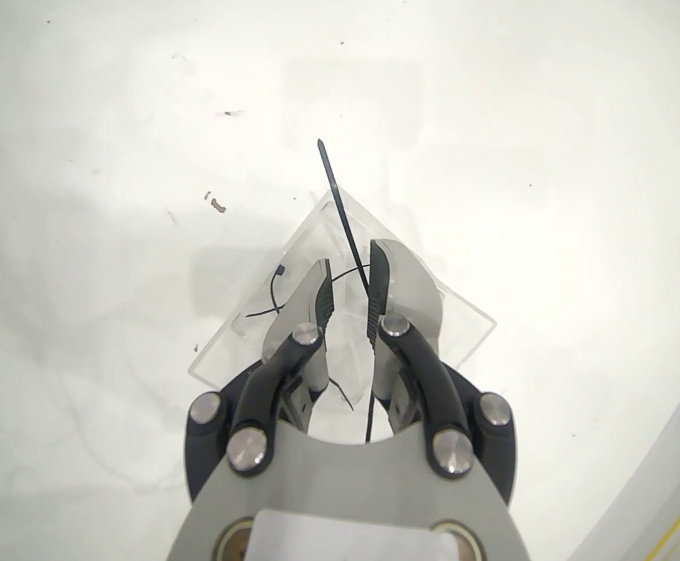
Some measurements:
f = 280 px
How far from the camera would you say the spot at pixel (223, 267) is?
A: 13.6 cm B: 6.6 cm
A
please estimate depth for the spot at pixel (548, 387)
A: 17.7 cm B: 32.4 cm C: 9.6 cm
A
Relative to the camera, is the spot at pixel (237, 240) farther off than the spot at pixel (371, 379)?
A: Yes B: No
B
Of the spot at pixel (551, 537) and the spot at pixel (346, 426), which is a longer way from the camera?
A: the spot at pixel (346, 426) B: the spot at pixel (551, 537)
B
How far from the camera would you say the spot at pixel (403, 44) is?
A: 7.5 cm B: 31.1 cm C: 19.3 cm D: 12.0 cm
D
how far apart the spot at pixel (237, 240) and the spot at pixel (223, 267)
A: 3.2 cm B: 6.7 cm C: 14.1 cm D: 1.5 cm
D
